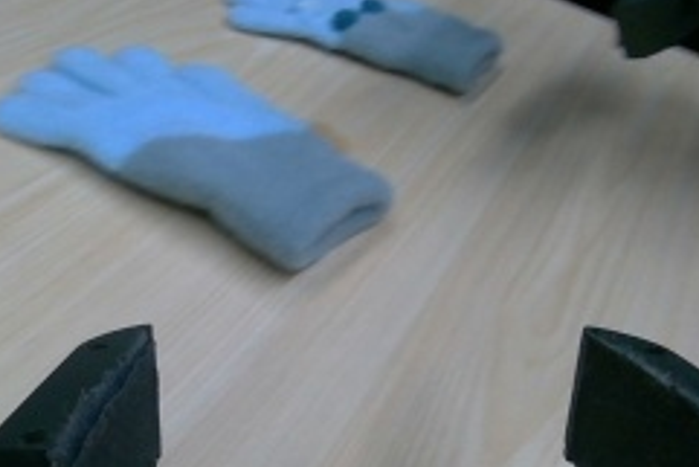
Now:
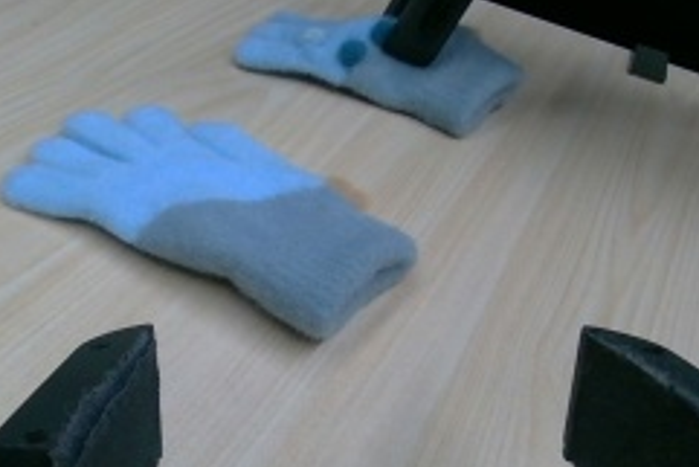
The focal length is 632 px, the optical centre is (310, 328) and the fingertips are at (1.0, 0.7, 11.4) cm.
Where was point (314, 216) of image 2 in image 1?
[296, 156]
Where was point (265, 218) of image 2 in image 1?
[247, 155]
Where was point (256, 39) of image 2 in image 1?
[251, 6]
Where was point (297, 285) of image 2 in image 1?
[273, 216]
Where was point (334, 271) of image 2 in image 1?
[312, 205]
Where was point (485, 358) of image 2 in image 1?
[453, 299]
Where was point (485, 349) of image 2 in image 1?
[454, 291]
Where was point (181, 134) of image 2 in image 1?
[169, 74]
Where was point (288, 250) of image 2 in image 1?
[268, 185]
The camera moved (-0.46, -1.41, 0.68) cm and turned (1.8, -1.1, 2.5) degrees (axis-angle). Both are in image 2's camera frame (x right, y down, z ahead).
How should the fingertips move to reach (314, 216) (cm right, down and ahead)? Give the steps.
Same point in image 1: (296, 156)
Lens distortion: small
With the camera's turn undone = (296, 156) rotated by (-1.8, 1.1, -2.5) degrees = (301, 178)
Parallax in y = 178 − 216 = -38 px
Pixels from centre = 178 − 328 = -150 px
Depth = (focal length × move down − pixels from centre × move ahead) ÷ parallax = (632 × (-1.41) − (-150) × 0.68) ÷ (-38) = (-891.12 − (-102)) ÷ (-38) = -789.12 ÷ (-38) = 20.8 cm
Right of the camera = (x − centre x) × depth ÷ focal length = (314 − 310) × 20.8 ÷ 632 = 0.1 cm
Down from the camera = (y − centre y) × depth ÷ focal length = (216 − 328) × 20.8 ÷ 632 = -3.7 cm
Offset = (right, down, depth) − fingertips = (0.1, -3.7, 20.8) − (1.0, 0.7, 11.4) = (-0.9, -4.4, 9.4) cm
Between the fingers? no
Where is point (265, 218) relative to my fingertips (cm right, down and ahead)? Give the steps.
Same point in image 1: (247, 155)
Lens distortion: small
With the camera's turn undone = (247, 155) rotated by (-1.8, 1.1, -2.5) degrees = (253, 179)
Parallax in y = 179 − 218 = -39 px
Pixels from centre = 179 − 328 = -149 px
Depth = (focal length × move down − pixels from centre × move ahead) ÷ parallax = (632 × (-1.41) − (-149) × 0.68) ÷ (-39) = (-891.12 − (-101.32)) ÷ (-39) = -789.8 ÷ (-39) = 20.3 cm
Right of the camera = (x − centre x) × depth ÷ focal length = (265 − 310) × 20.3 ÷ 632 = -1.4 cm
Down from the camera = (y − centre y) × depth ÷ focal length = (218 − 328) × 20.3 ÷ 632 = -3.5 cm
Offset = (right, down, depth) − fingertips = (-1.4, -3.5, 20.3) − (1.0, 0.7, 11.4) = (-2.4, -4.2, 8.9) cm
Between the fingers? no
